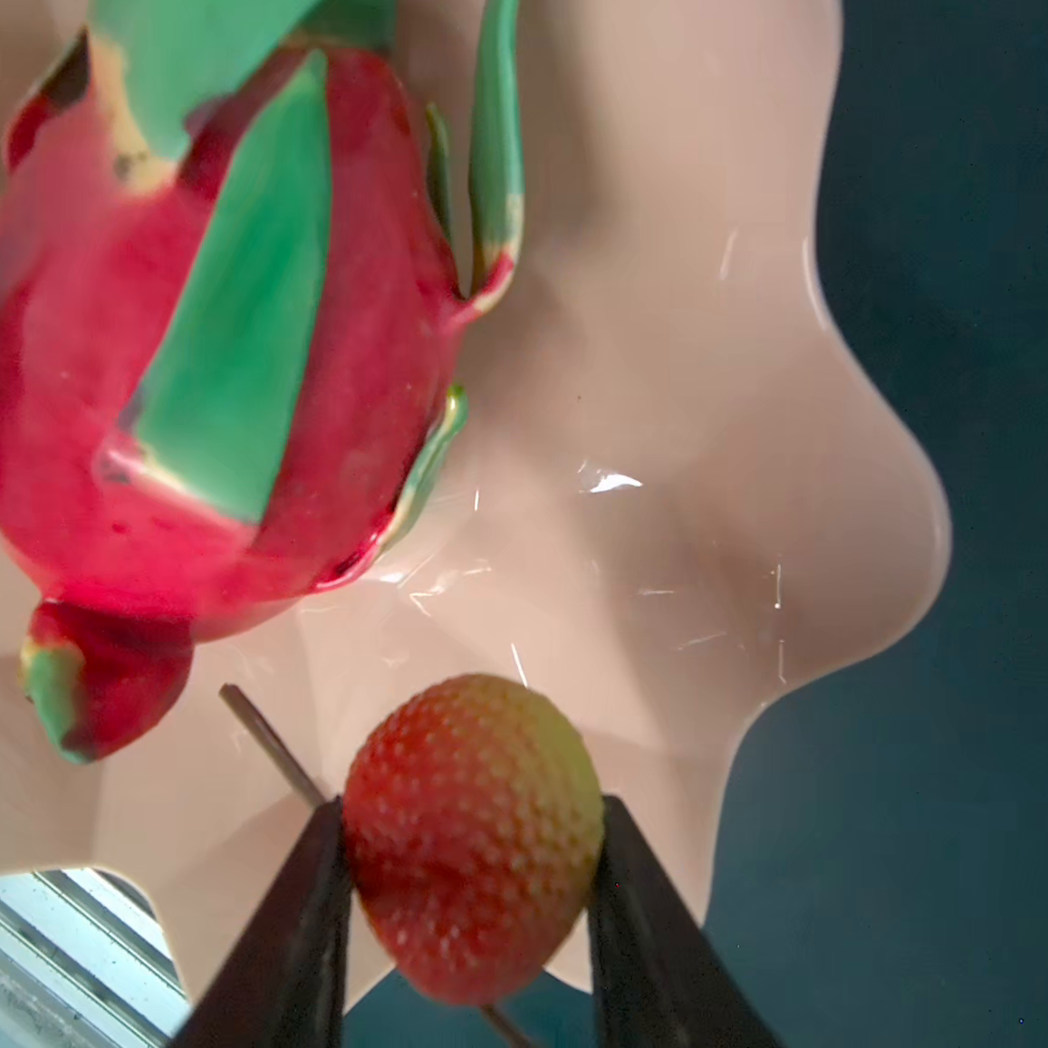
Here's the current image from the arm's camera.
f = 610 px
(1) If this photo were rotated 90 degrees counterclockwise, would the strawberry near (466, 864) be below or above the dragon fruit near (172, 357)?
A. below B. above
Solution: B. above
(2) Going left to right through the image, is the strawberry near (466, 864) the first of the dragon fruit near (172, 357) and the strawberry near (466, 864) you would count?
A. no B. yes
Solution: A. no
